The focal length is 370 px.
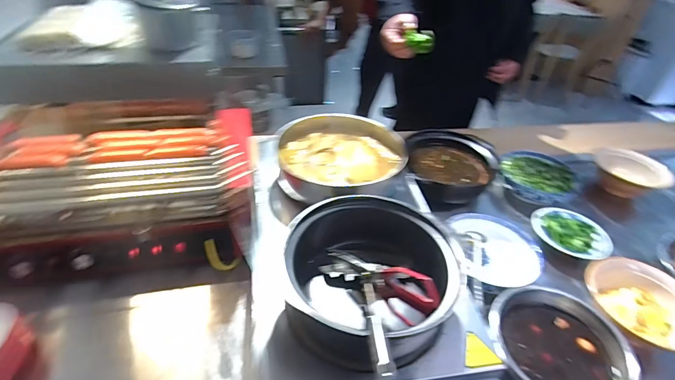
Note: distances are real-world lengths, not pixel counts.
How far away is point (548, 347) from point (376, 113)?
81.17 inches

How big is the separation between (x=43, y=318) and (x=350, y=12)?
1.961m

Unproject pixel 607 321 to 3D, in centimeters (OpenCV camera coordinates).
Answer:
(49.9, 24.3, 68.9)

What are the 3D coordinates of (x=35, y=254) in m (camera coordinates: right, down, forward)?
(-0.589, 0.125, 0.725)

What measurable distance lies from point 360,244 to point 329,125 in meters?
0.316

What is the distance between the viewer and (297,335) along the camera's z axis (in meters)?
0.594

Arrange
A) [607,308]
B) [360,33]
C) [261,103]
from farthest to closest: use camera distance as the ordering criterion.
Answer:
[360,33] > [261,103] > [607,308]

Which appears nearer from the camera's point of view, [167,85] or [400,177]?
[400,177]

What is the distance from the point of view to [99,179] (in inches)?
31.59

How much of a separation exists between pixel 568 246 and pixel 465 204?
254 mm

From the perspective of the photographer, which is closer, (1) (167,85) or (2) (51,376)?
(2) (51,376)

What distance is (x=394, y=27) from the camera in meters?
0.901

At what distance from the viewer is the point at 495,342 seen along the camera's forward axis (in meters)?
0.650

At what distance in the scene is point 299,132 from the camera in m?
0.885

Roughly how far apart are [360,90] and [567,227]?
68.46 inches

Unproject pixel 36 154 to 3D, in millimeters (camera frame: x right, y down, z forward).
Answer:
(-694, -83, 860)

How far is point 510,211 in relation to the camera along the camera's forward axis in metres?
1.037

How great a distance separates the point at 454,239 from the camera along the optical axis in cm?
90.1

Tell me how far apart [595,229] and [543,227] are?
0.120 meters

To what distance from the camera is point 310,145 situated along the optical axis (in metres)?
0.894

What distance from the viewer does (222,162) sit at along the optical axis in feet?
2.875

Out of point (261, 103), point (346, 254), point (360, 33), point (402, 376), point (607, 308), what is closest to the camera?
point (402, 376)
